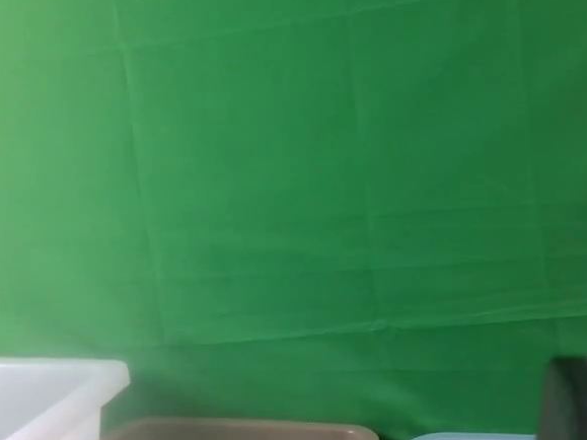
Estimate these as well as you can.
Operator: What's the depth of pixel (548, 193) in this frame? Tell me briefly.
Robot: Looking through the camera, pixel (548, 193) is about 0.681 m away.
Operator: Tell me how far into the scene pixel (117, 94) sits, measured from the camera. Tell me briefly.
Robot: Judging by eye, pixel (117, 94) is 0.776 m from the camera.
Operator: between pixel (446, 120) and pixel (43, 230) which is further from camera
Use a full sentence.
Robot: Between pixel (446, 120) and pixel (43, 230), the more distant from the lens is pixel (43, 230).
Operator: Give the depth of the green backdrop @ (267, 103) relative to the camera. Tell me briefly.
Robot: The depth of the green backdrop @ (267, 103) is 0.735 m.
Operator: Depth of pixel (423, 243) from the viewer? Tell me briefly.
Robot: Pixel (423, 243) has a depth from the camera of 0.716 m.
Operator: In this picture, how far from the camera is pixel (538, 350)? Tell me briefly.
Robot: The camera depth at pixel (538, 350) is 0.706 m.
